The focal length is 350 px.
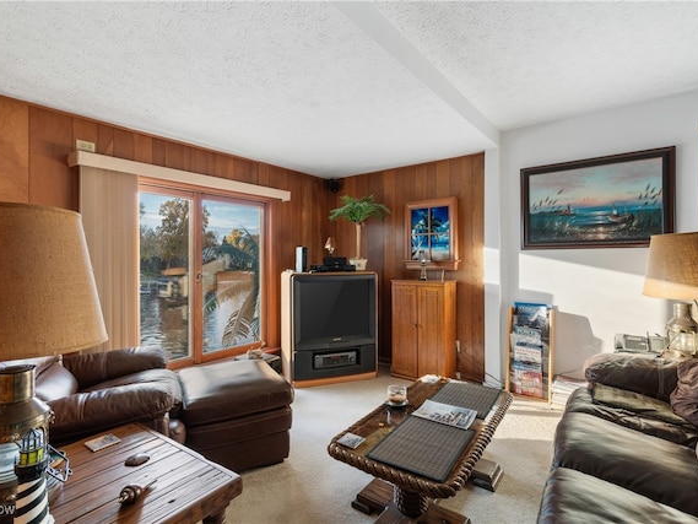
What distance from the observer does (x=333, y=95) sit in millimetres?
2291

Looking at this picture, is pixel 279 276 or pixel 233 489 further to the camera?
pixel 279 276

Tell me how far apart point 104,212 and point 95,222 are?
0.33 feet

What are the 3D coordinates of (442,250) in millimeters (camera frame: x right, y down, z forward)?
(984, -118, 3751)

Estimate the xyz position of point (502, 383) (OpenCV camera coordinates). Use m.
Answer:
(1.45, 1.15, 3.38)

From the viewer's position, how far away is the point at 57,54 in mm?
1790

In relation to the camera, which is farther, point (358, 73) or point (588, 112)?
point (588, 112)

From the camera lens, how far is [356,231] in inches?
170

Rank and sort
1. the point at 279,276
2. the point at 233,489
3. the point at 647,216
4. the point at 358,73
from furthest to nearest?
the point at 279,276 → the point at 647,216 → the point at 358,73 → the point at 233,489

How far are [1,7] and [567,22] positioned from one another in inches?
103

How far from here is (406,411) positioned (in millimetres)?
1847

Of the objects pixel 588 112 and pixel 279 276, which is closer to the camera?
pixel 588 112

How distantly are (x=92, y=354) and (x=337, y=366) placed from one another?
211 cm

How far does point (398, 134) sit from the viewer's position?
3028mm

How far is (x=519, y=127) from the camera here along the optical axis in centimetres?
328

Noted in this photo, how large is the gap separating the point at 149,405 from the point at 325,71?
77.5 inches

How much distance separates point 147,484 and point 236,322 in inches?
104

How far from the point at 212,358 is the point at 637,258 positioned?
3785mm

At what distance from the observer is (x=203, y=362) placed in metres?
3.34

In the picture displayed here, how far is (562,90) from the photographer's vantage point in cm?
256

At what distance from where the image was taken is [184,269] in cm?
326

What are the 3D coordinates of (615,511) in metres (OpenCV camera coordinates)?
(0.85, 0.80, 1.15)

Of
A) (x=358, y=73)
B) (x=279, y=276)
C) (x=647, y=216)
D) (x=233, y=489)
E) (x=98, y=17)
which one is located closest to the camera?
(x=233, y=489)
